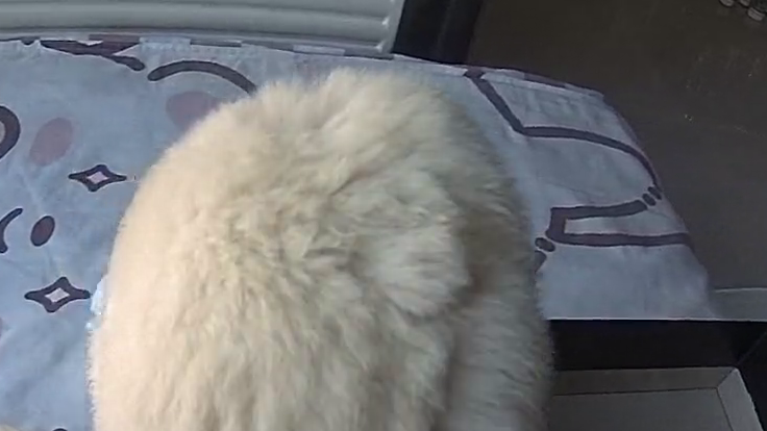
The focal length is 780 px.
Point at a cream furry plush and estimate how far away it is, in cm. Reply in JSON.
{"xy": [321, 351], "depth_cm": 10.6}
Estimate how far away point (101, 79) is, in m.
0.550
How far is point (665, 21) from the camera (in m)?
1.143
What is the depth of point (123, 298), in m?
0.120
